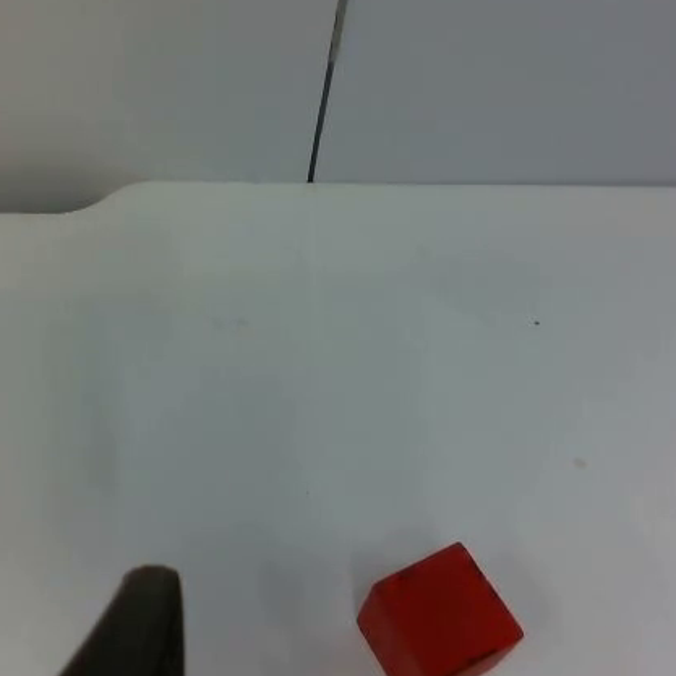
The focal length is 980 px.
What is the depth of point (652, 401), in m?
0.577
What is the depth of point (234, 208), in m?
0.645
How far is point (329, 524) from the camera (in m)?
0.522
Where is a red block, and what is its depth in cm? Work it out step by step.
Pixel: (440, 624)
Edge pixels: (377, 658), (494, 588)
Size in the image = √((494 - 377)² + (658 - 588)²) = 136 px
True size ≈ 6.6 cm
Depth = focal length · true size / size in the image = 980 · 6.6 / 136 = 47.6 cm
